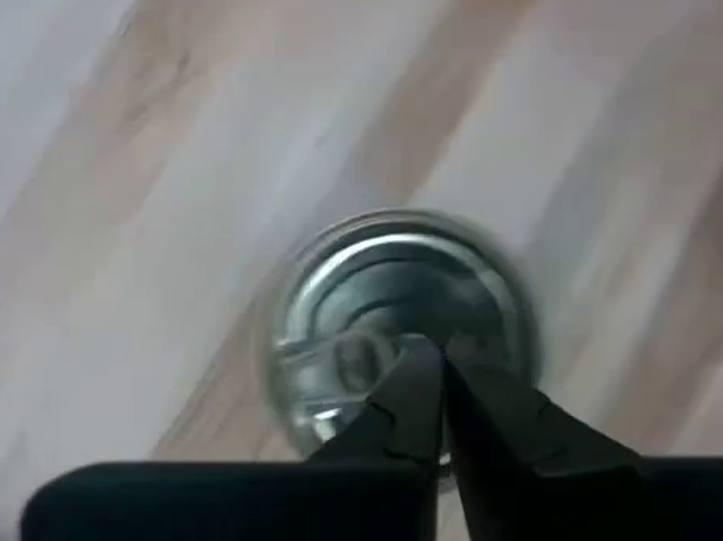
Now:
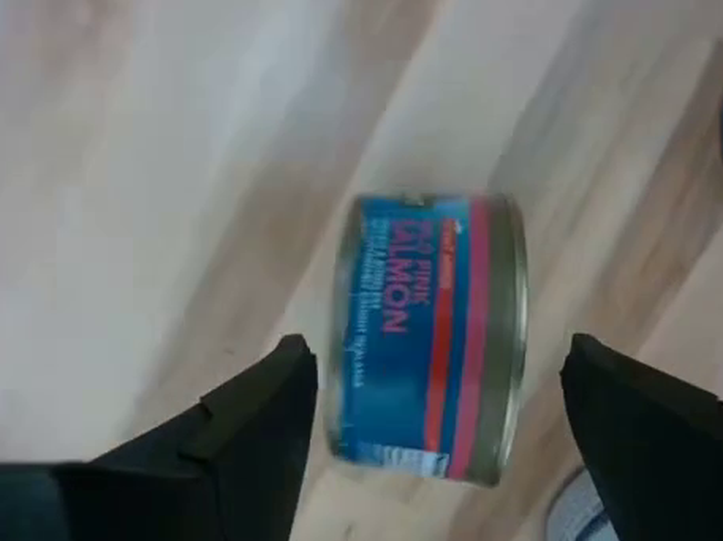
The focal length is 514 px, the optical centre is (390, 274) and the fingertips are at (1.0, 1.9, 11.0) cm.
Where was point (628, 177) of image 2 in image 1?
[661, 251]
